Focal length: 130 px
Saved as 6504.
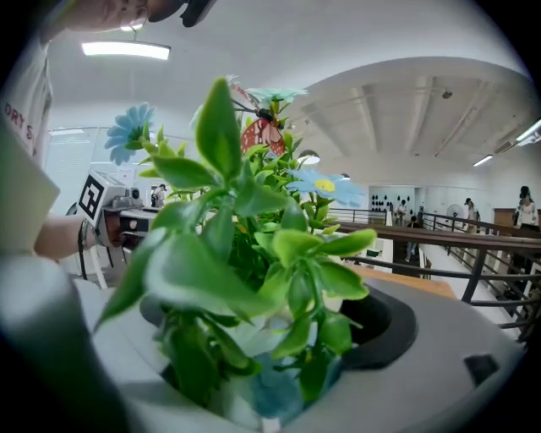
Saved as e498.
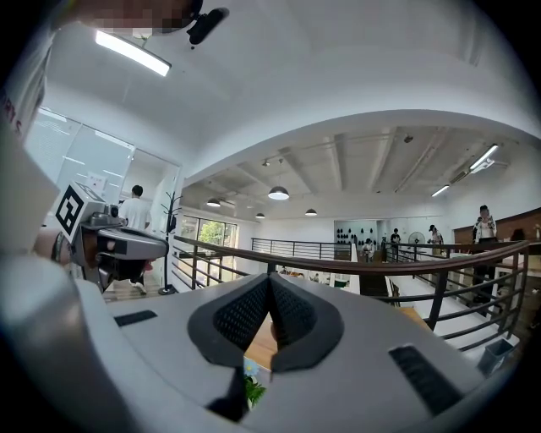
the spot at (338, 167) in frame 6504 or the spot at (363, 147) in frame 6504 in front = The spot at (363, 147) in frame 6504
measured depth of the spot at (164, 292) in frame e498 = 1.6 meters
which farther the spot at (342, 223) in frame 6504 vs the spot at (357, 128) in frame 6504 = The spot at (357, 128) in frame 6504
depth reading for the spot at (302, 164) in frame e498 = 4.3 meters
